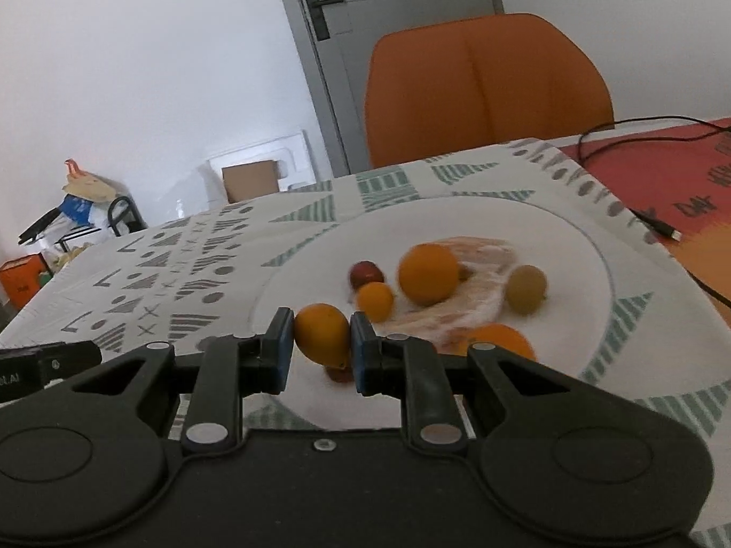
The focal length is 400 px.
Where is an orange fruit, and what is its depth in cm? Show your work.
Location: (322, 334)
Endpoints: (322, 303), (322, 365)
Size in the image = 365 − 303 = 62 px
Real size ≈ 2.0 cm
Distance from the camera = focal length × real size / size in the image = 400 × 2.0 / 62 = 12.9 cm
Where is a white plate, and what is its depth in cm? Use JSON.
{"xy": [575, 245], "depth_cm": 20.6}
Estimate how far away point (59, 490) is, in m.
0.036
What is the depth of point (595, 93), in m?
0.577
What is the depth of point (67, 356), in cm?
15.6
